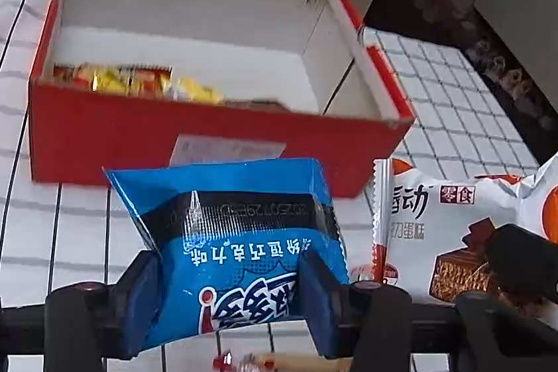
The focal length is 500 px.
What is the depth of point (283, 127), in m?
0.34
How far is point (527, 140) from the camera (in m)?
2.03
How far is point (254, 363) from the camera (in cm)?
30.4
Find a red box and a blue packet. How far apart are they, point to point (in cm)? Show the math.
Red box: at (253, 29), depth ≈ 52.8 cm
Blue packet: at (227, 229), depth ≈ 15.3 cm
Offset across the image ≈ 15.2 cm
Depth offset = 52.8 − 15.3 = 37.5 cm
Straight-line distance = √(offset across the image² + depth offset²) = √(15.2² + 37.5²) = 40.5 cm
